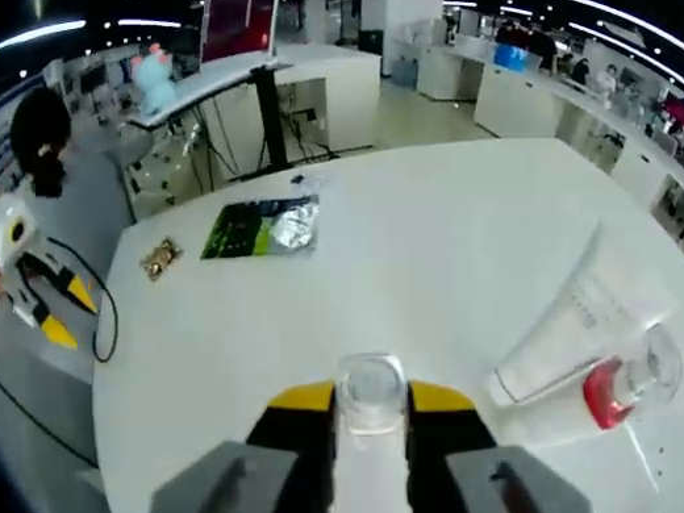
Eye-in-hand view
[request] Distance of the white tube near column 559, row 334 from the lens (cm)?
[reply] 11.5 centimeters
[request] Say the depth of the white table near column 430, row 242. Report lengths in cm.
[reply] 33.0 centimeters
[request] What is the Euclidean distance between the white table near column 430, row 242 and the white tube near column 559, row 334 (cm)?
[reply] 22.4 centimeters
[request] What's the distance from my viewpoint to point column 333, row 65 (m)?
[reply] 1.480 meters
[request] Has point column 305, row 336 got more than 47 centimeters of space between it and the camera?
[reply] no
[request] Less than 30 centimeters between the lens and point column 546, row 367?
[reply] yes
